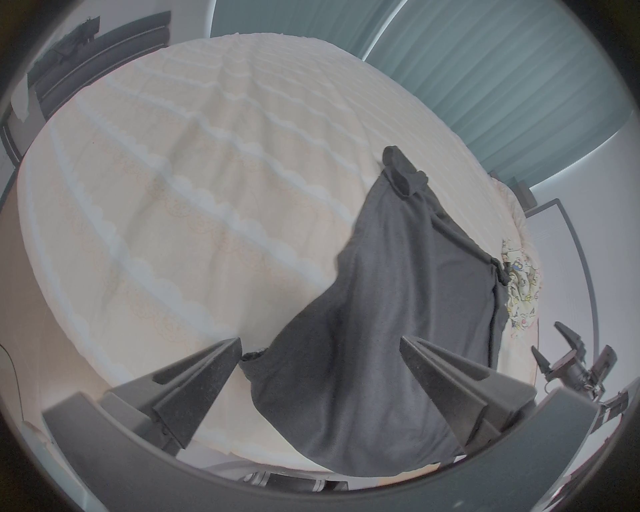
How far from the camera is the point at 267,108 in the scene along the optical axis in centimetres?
18.9

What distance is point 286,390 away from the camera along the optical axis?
10.1cm

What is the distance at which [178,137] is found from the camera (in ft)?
0.424

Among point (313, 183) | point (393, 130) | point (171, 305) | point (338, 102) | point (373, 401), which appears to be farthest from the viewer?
point (393, 130)

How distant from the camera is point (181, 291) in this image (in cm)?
10.1

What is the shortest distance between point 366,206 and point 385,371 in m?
0.167

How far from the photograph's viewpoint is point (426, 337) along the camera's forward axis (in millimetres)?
160

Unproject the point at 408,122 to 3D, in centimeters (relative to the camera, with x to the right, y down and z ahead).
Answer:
(26.3, -39.1, 39.3)

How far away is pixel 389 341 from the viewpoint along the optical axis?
0.144 meters

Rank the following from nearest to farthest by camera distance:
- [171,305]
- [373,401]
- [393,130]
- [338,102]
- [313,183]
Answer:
1. [171,305]
2. [373,401]
3. [313,183]
4. [338,102]
5. [393,130]

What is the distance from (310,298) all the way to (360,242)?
0.237 feet

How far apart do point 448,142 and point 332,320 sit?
85.5 centimetres

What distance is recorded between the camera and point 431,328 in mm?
167

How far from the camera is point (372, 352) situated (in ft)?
0.438

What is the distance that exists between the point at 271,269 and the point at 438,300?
204mm

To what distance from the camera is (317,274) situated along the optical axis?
14.4 cm

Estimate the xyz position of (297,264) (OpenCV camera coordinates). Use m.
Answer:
(-0.017, 0.007, 0.141)

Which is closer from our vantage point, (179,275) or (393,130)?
(179,275)

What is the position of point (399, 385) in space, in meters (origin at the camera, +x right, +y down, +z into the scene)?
(0.077, 0.124, 0.133)

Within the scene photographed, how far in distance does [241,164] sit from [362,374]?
219mm

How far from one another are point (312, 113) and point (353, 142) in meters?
0.080

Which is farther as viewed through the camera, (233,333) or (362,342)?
(362,342)
